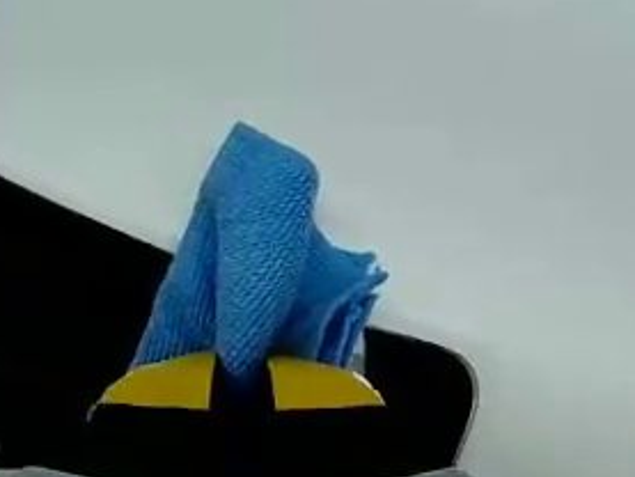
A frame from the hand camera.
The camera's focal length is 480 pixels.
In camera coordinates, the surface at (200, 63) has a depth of 164 mm.
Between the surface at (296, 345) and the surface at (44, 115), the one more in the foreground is the surface at (296, 345).
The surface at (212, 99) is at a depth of 162 mm.
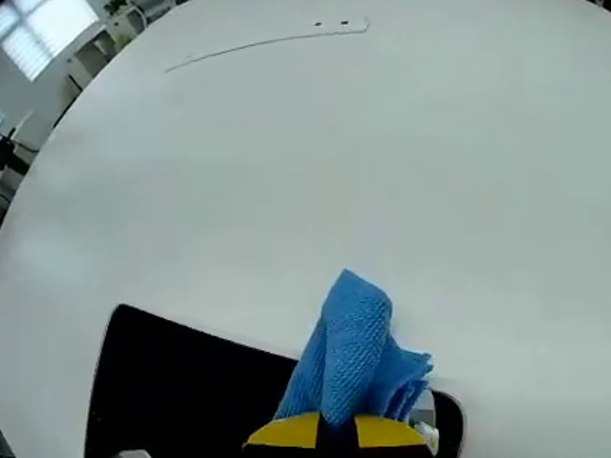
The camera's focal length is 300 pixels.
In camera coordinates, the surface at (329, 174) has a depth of 195 mm.
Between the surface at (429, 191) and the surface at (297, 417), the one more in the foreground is the surface at (297, 417).
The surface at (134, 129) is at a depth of 319 mm.
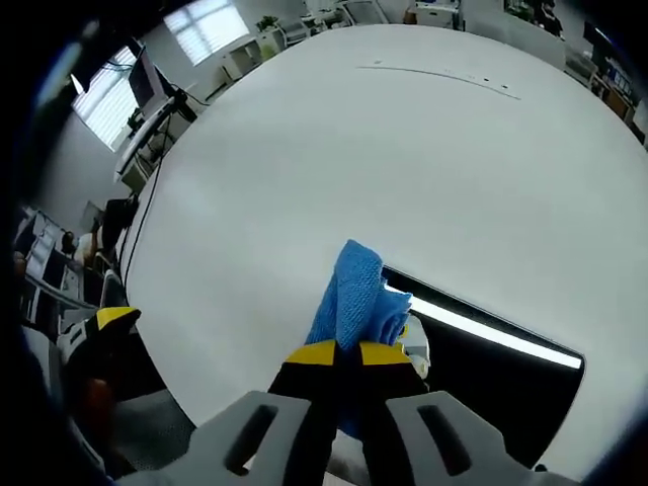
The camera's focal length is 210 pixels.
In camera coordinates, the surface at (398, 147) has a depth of 194 mm.
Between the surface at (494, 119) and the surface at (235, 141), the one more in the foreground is the surface at (494, 119).
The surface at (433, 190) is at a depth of 164 mm.
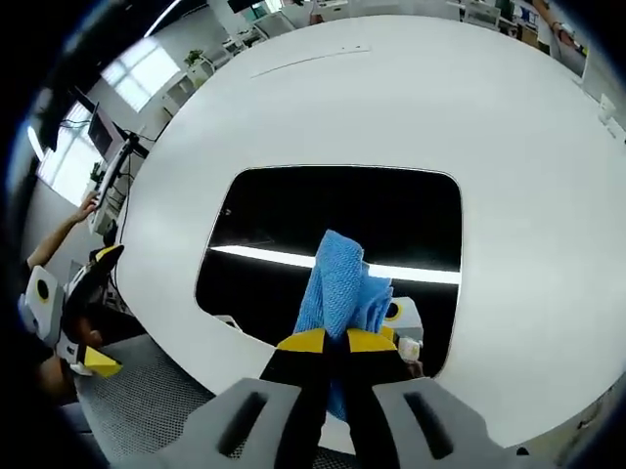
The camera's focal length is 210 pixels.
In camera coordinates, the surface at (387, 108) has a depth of 199 mm.
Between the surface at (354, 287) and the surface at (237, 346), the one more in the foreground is the surface at (354, 287).
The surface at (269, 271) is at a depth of 160 mm.
